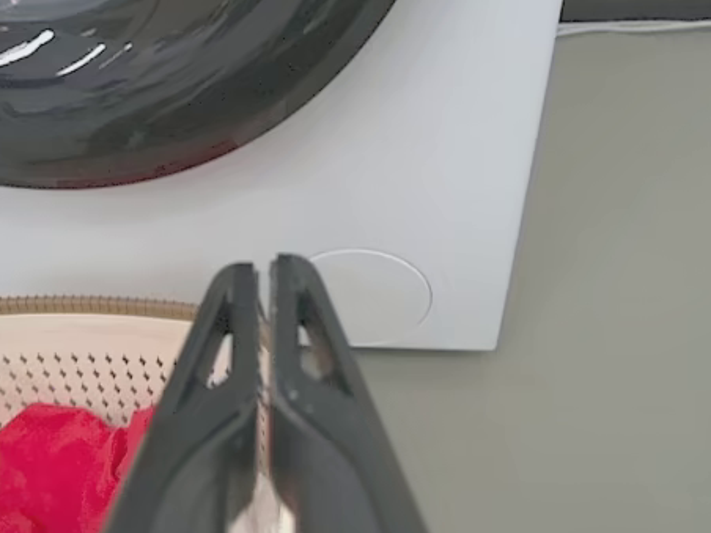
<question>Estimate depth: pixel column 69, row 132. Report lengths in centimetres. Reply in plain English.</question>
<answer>From the viewpoint of this photo, pixel column 69, row 132 is 44.3 centimetres away.</answer>
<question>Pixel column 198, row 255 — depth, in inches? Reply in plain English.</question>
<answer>Pixel column 198, row 255 is at a depth of 22.8 inches.</answer>
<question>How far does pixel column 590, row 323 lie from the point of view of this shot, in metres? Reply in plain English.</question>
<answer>Along the camera's viewing axis, pixel column 590, row 323 is 0.686 metres out.</answer>
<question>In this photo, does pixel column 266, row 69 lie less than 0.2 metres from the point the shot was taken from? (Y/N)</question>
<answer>N</answer>
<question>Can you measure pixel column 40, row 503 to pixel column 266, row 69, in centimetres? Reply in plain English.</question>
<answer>The Euclidean distance from pixel column 40, row 503 to pixel column 266, row 69 measures 34.2 centimetres.</answer>
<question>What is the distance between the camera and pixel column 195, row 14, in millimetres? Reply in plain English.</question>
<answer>From the lens, pixel column 195, row 14 is about 400 millimetres away.</answer>
